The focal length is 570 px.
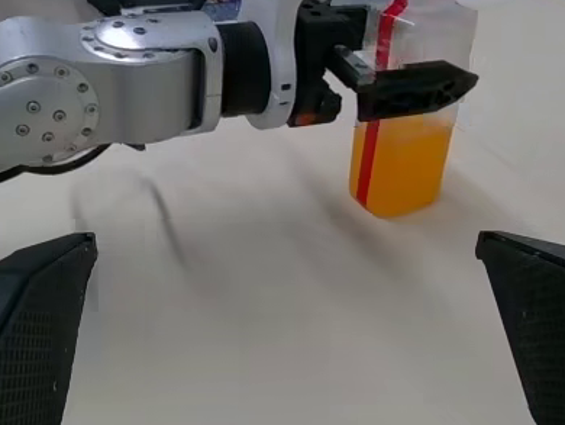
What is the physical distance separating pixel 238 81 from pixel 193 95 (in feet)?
0.084

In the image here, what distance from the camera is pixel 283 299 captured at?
0.319 m

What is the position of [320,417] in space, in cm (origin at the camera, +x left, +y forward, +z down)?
(-1.7, 26.0, 9.1)

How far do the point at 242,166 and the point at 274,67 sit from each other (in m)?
0.142

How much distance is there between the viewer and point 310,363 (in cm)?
28.5

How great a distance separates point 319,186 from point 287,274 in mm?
100

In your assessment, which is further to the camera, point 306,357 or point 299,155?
point 299,155

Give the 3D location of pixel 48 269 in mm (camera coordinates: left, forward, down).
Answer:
(33, 79, 8)

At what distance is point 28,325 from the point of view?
0.231 ft

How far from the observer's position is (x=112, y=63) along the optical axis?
0.842 ft

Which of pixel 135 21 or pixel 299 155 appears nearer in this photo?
pixel 135 21

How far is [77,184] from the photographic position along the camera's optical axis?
40.1 cm

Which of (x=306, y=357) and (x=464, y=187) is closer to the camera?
(x=306, y=357)

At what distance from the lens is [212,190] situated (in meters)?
0.403

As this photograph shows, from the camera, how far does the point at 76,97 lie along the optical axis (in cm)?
25.6

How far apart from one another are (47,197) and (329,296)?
0.207 metres

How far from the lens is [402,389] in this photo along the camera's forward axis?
0.275 m

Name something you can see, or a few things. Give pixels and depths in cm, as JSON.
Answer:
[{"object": "drink", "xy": [402, 166], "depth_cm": 38.0}]
